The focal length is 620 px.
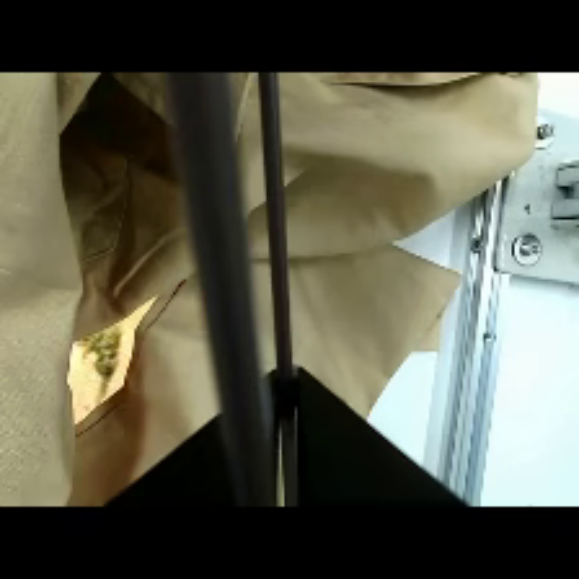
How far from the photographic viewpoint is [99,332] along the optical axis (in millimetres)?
289

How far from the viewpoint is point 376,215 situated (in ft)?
0.946

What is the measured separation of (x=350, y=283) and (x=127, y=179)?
0.414 ft

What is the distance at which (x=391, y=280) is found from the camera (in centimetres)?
33.4

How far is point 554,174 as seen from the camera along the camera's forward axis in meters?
0.345

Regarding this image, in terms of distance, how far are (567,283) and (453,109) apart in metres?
0.145

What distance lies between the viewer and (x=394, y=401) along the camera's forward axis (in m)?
0.347

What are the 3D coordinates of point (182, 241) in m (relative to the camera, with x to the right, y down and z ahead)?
(-0.038, -0.025, 0.269)

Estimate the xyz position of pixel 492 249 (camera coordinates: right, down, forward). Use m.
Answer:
(0.124, -0.028, 0.345)

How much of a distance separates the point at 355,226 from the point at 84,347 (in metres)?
0.139

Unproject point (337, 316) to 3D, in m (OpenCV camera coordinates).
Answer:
(0.035, 0.009, 0.328)

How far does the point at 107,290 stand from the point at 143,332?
2.6cm

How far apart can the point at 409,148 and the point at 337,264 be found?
0.076 meters

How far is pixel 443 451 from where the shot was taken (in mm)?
356

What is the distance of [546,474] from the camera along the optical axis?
381 millimetres

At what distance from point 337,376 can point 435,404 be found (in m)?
0.069

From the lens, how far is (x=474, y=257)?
1.150 feet

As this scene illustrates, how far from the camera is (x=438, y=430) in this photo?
0.356 m
